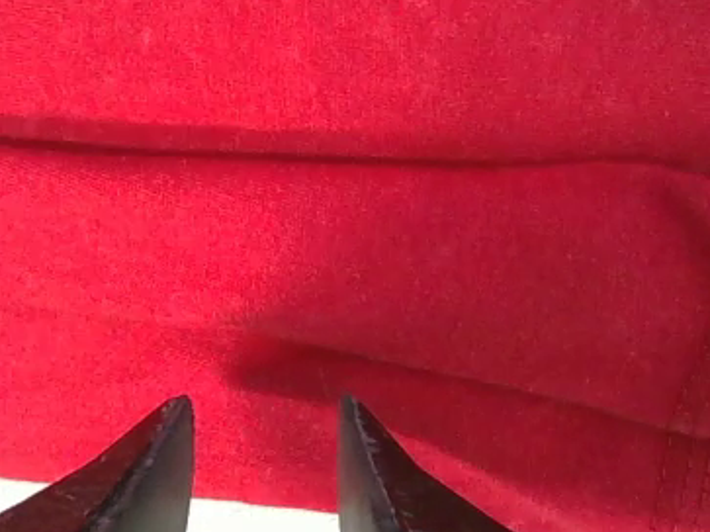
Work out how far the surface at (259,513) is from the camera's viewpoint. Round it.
The surface at (259,513) has a depth from the camera of 18 cm.
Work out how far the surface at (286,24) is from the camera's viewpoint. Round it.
The surface at (286,24) has a depth from the camera of 13 cm.
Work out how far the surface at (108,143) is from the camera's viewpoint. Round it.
The surface at (108,143) has a depth from the camera of 15 cm.
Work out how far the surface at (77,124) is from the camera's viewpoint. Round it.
The surface at (77,124) has a depth from the camera of 15 cm.
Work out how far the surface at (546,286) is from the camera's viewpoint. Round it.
The surface at (546,286) has a depth from the camera of 14 cm.
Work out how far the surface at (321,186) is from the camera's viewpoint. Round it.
The surface at (321,186) has a depth from the camera of 14 cm.
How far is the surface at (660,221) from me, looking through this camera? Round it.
Measured from the camera, the surface at (660,221) is 13 cm away.
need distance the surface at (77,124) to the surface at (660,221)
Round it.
Straight-line distance, the surface at (77,124) to the surface at (660,221): 11 cm.
